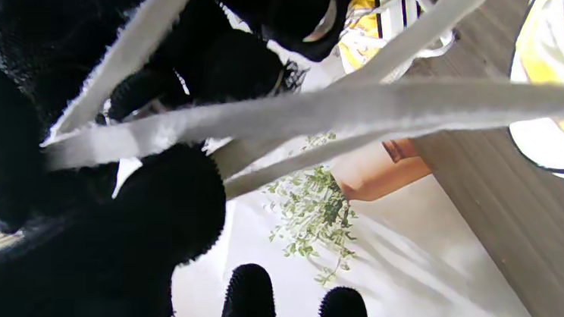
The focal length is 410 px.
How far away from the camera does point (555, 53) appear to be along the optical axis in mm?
145

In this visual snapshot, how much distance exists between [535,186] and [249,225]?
1.129ft

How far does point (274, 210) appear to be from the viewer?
564 millimetres

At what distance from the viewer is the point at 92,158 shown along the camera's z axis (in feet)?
0.31

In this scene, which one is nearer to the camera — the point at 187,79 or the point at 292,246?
the point at 187,79

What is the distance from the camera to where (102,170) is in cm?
9.9

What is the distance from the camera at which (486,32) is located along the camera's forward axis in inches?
11.62

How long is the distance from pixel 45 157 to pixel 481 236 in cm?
45.5

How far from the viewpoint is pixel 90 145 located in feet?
0.31

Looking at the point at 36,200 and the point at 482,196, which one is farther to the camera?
the point at 482,196

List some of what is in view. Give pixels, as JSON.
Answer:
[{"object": "lace", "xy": [290, 114]}]

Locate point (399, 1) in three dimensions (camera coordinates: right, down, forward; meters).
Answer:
(0.086, -0.115, 0.337)

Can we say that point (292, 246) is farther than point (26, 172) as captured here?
Yes

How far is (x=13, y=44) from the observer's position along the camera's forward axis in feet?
0.35

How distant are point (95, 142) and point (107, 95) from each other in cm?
1.1

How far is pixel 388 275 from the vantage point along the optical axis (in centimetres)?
49.2

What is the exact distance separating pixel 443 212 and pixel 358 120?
45.1 centimetres

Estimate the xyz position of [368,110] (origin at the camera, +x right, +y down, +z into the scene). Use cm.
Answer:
(1.8, -1.0, 9.4)
